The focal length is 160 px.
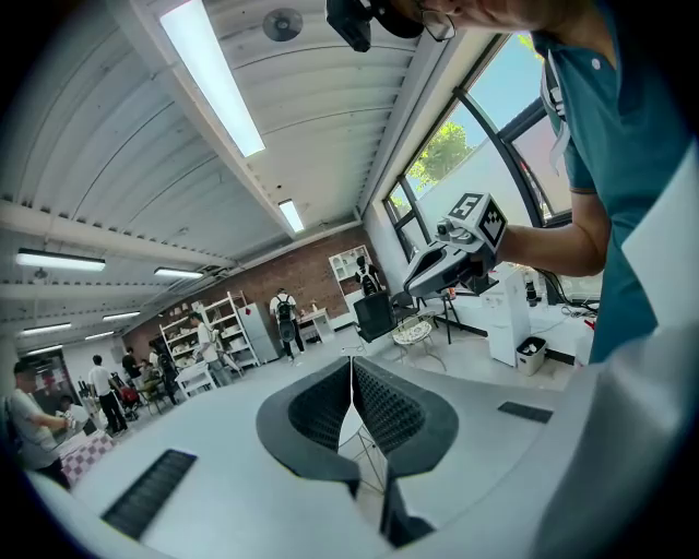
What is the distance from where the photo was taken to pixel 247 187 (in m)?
1.748

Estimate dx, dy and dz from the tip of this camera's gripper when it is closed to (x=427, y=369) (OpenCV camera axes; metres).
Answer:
(0.956, 1.102, 1.644)

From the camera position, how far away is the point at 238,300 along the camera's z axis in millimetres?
4379

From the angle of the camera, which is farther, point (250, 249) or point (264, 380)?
point (250, 249)

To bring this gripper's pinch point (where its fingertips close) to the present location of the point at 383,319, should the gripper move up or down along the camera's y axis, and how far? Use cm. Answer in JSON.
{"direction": "down", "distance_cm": 58.3}

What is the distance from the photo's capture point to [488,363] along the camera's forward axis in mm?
1343

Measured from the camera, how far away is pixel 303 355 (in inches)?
143.16

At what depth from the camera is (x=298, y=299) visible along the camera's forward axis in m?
4.672

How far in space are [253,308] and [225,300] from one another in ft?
2.779

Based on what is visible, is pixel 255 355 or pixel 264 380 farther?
pixel 255 355

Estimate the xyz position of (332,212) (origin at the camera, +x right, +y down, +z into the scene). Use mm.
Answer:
(-440, -1702, 4233)

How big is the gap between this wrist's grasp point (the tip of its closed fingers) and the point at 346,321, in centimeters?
485.2

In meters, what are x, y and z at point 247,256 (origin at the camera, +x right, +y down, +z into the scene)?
(-3.104, -0.606, 4.560)

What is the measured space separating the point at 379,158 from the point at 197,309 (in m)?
5.731

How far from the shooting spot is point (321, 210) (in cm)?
385.7

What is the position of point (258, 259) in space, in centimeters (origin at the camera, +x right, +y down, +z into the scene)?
(-247.5, -45.2, 416.1)

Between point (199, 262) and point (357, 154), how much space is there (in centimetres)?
395.3

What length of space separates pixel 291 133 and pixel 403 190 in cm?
217.2

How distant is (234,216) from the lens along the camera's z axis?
250.4 centimetres

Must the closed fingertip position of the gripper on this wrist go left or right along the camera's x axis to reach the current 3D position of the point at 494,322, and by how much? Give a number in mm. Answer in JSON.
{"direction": "right", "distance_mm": 1412}

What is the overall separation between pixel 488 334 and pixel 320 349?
334.9 centimetres

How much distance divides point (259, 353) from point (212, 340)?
1.686 metres

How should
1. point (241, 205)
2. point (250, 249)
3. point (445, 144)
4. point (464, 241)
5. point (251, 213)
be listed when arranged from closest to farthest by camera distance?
point (464, 241) → point (445, 144) → point (241, 205) → point (251, 213) → point (250, 249)

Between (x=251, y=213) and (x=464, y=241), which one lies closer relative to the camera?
(x=464, y=241)

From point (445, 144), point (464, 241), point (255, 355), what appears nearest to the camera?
point (464, 241)

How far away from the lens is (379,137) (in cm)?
203.4

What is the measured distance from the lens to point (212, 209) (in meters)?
2.024
